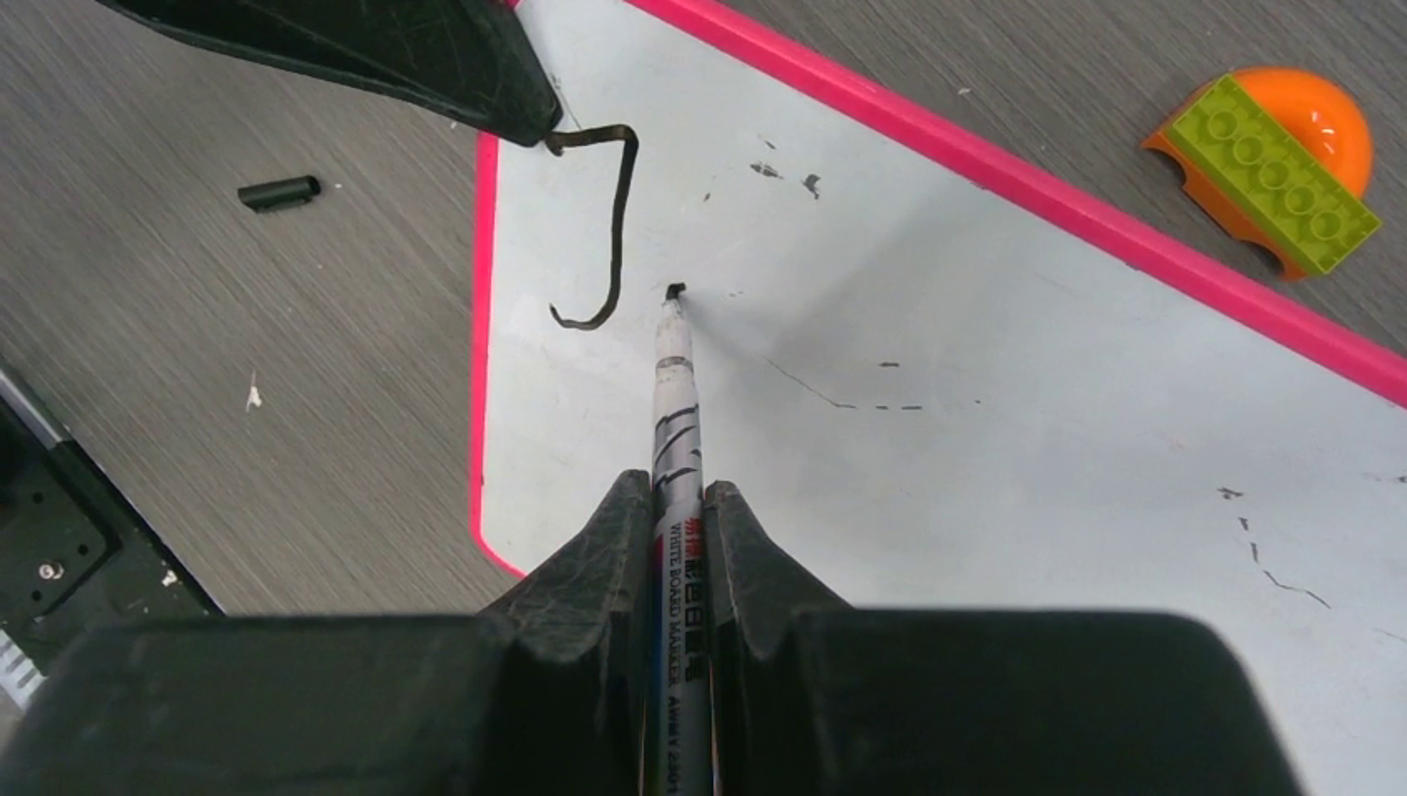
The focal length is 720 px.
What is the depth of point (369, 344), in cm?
39.6
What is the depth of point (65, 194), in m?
0.41
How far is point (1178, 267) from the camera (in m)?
0.12
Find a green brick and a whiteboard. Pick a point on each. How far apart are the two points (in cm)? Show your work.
Green brick: at (1258, 165), depth: about 32.3 cm
Whiteboard: at (1012, 435), depth: about 16.3 cm
Gap across the image: about 21.9 cm
Depth gap = 32.3 - 16.3 = 16.0 cm
Straight-line distance = sqrt(gap across the image^2 + depth gap^2) = sqrt(21.9^2 + 16.0^2) = 27.1 cm
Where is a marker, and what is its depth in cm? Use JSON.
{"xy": [676, 708], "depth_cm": 9.7}
